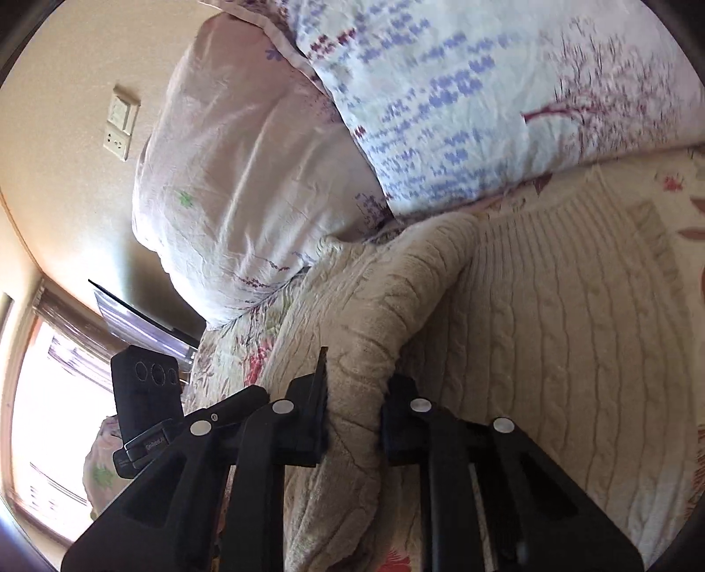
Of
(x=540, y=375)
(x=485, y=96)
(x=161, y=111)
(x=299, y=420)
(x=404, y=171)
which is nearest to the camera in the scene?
(x=299, y=420)

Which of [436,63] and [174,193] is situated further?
[174,193]

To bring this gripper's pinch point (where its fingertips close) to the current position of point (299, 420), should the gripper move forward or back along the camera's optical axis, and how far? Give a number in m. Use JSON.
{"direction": "back", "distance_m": 0.051}

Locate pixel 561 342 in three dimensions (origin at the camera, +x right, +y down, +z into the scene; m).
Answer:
(0.100, 0.027, 0.099)

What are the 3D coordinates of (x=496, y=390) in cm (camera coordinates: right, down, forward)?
(7.0, 5.1, 11.1)

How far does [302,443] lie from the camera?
68mm

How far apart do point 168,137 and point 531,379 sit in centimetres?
39.0

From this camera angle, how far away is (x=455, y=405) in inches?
4.67

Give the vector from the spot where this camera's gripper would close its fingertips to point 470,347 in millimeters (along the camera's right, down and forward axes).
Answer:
(62, -3, 4)

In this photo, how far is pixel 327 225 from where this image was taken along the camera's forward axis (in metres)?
0.281

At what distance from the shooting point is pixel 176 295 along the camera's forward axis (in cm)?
85.4

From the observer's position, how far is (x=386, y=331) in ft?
0.340

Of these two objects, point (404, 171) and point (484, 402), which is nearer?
point (484, 402)

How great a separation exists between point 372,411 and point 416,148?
0.177 meters

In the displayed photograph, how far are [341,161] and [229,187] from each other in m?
0.126

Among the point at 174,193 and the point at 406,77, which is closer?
the point at 406,77

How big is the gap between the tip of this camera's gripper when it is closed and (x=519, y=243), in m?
0.125

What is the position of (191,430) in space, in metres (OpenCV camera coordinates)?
(-0.050, 0.046, 0.065)

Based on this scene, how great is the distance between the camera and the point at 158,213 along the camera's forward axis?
0.303m

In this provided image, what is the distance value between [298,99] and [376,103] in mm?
91

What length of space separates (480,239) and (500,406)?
11.6cm

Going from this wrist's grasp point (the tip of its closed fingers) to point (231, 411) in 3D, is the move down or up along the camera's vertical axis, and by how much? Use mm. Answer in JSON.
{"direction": "down", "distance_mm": 44}

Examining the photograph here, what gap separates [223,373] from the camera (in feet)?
1.447

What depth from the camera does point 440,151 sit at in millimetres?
170

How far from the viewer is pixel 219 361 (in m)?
0.493

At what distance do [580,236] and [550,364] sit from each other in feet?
0.262

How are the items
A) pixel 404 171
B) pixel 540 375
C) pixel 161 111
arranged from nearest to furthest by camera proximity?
pixel 540 375 → pixel 404 171 → pixel 161 111
